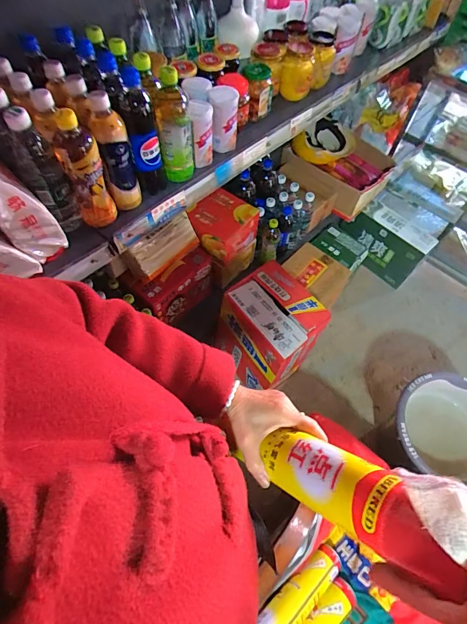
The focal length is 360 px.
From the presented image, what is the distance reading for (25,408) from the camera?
0.197 m

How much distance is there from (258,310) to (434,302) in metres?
1.102

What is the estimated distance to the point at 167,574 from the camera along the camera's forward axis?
19.7 cm

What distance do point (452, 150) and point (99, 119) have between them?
1853 mm

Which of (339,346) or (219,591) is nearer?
(219,591)

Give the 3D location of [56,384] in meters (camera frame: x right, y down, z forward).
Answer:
(-0.107, 0.044, 0.216)

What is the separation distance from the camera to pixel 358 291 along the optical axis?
1.590 metres

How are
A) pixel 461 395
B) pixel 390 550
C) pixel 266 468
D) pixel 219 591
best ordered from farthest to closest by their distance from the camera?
pixel 461 395, pixel 266 468, pixel 390 550, pixel 219 591

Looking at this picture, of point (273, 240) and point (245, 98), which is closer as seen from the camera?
point (245, 98)

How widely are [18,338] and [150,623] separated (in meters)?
0.172

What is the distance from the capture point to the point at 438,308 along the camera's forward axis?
172.2 centimetres

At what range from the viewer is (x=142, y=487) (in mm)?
204

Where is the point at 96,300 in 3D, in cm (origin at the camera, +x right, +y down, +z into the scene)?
(-14.7, -1.3, 38.5)

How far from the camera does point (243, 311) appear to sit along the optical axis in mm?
1094

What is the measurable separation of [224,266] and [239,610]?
3.406 feet

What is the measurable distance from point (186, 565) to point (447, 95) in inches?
85.02

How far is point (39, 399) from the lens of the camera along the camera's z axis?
205 mm

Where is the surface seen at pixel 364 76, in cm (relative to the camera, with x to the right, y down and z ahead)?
(38.6, -69.3, 105.4)

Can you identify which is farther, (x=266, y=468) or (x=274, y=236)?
(x=274, y=236)

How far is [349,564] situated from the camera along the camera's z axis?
2.624ft

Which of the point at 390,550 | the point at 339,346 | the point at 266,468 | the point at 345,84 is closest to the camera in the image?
the point at 390,550

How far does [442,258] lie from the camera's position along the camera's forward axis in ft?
5.683

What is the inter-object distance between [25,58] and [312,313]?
2.953 feet
